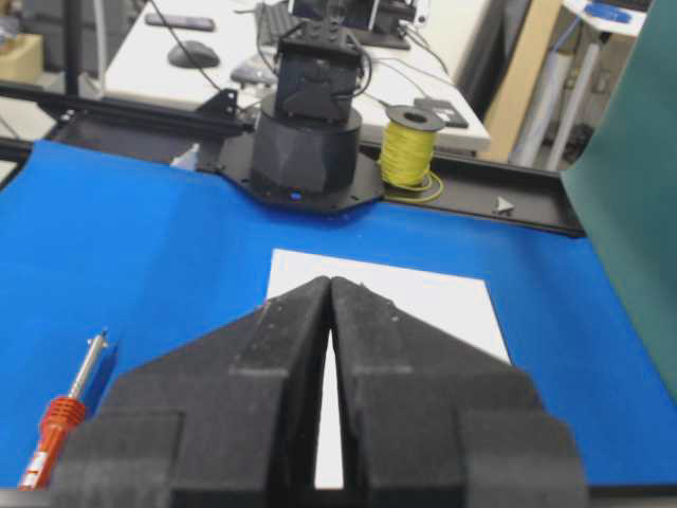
Between pixel (478, 313) and pixel (115, 91), the one closer to the camera is pixel (478, 313).
From where the picture was taken, pixel (156, 179) is about 62.3 cm away.
The scene depth at pixel (430, 236) is 60.1 cm.
Pixel (183, 66) and pixel (446, 188) sit about 41.9 cm from each other.
